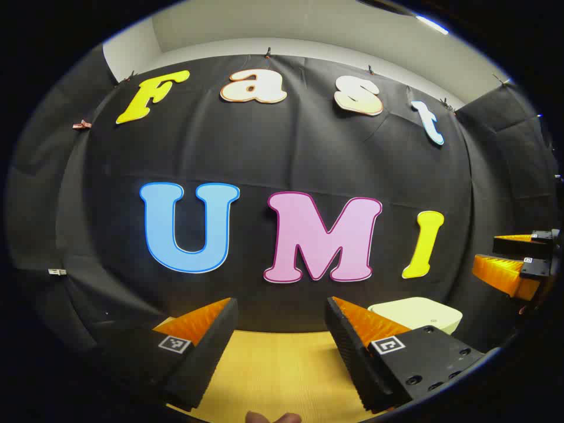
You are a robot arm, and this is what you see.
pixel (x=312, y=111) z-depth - 22.1 inches.
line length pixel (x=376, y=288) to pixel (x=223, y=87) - 39.6 inches.
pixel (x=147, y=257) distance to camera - 19.3 inches.
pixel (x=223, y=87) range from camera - 21.3 inches.
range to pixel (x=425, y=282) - 21.6 inches.
